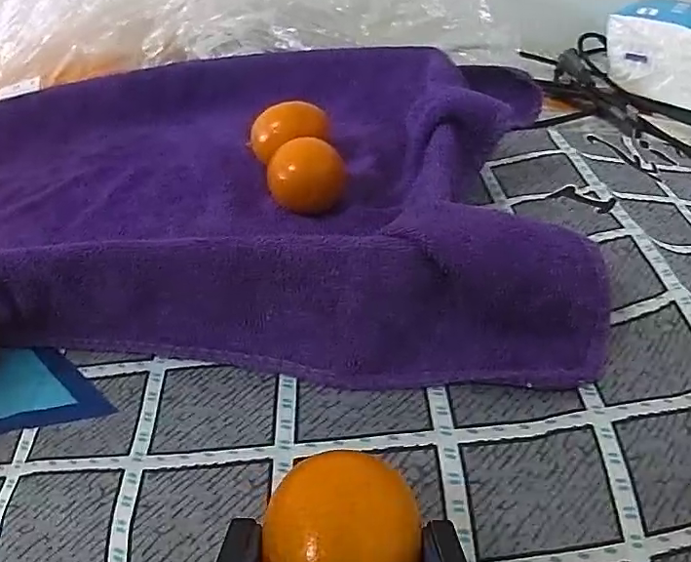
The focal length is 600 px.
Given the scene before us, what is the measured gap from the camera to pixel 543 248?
0.161m

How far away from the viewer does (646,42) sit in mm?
336

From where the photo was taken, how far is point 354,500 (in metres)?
0.103

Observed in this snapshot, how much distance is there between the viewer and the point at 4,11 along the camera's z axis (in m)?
0.410

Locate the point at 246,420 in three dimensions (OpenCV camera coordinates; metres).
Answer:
(-0.028, 0.039, 0.164)

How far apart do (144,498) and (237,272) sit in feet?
0.222

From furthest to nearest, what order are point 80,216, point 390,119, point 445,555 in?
point 390,119 → point 80,216 → point 445,555

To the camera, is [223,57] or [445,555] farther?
[223,57]

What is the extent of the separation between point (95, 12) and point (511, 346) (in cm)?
42.4

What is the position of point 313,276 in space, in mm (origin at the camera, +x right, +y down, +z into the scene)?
(-9, -1, 165)

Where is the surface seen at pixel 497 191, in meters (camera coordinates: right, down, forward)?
(0.065, -0.039, 0.252)

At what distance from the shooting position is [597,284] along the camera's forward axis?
159 mm

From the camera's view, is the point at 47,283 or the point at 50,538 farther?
the point at 47,283

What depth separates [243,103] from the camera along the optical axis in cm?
34.0

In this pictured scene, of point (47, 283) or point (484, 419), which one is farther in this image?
point (47, 283)

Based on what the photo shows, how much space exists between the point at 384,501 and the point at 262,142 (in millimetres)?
200

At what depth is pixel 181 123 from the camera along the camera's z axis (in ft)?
1.135

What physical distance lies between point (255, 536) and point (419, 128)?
173 mm

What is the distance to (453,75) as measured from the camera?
0.951 ft

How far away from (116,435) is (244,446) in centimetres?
4.1

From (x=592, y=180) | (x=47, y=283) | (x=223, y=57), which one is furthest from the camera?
(x=223, y=57)

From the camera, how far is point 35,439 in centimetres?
16.7

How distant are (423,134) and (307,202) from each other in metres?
0.052
